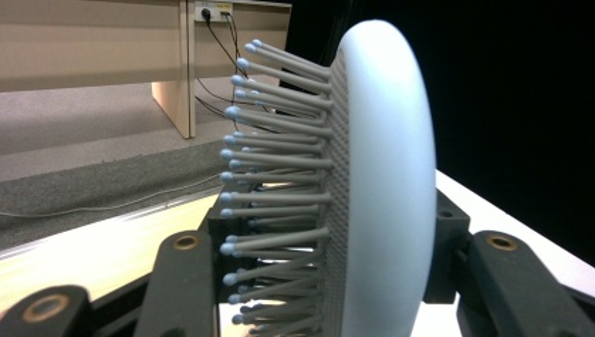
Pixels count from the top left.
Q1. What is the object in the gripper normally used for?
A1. It is used for brushing and detangling hair.

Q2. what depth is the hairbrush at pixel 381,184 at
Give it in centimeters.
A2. 5.9cm

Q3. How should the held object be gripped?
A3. Firmly, without bending the bristles.

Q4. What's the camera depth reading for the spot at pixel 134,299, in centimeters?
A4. 6.8cm

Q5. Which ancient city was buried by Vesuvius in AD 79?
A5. Pompeii was buried by the eruption of Vesuvius in AD 79.

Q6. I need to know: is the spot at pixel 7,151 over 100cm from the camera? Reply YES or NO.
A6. YES

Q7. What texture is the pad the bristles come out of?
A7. The grey pad has a fine, bumpy texture.

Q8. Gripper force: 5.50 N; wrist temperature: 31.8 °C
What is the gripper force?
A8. The gripper force is 5.50 N.

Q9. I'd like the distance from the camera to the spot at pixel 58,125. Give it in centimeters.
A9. 156.1cm

